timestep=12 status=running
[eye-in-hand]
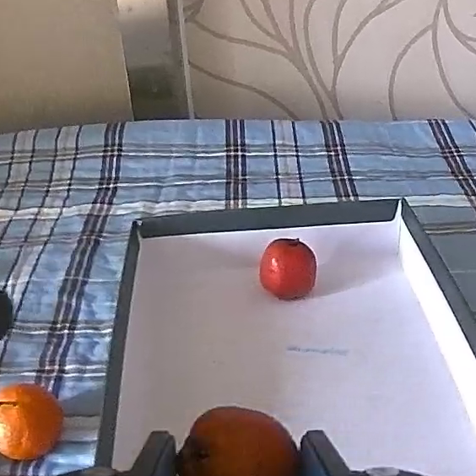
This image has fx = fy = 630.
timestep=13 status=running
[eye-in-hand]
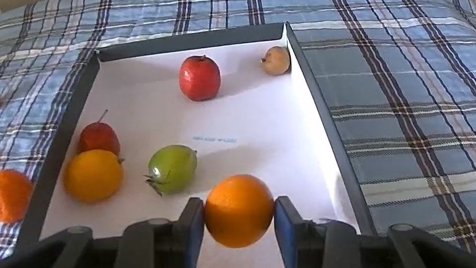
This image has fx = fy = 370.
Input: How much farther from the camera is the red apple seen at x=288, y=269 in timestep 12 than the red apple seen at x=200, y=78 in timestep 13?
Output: 78 mm
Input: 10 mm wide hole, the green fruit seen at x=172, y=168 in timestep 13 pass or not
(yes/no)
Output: no
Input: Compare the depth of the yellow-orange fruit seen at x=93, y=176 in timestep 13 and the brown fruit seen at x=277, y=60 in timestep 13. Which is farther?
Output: the brown fruit
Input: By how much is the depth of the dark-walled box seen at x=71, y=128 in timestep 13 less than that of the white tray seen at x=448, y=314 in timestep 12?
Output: 72 mm
